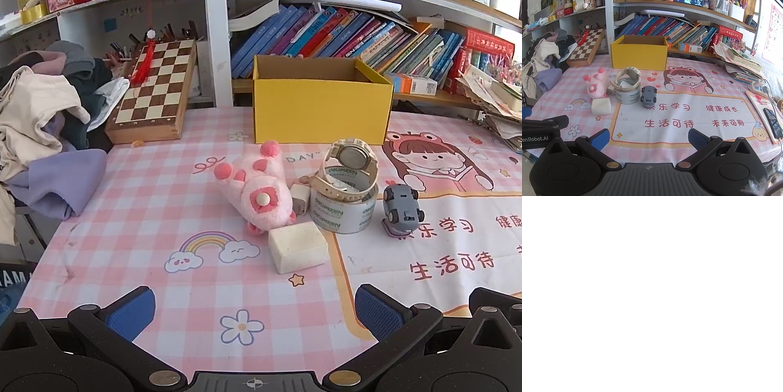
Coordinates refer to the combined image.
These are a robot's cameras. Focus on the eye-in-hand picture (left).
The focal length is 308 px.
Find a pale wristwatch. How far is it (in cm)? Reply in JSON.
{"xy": [350, 162], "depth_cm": 36.8}
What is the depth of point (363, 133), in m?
0.51
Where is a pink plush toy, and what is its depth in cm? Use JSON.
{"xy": [261, 191], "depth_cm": 32.6}
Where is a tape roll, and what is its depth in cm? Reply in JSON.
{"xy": [343, 207], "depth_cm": 33.3}
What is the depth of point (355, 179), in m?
0.38
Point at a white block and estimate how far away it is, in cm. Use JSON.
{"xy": [297, 246], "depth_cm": 30.6}
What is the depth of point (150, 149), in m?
0.53
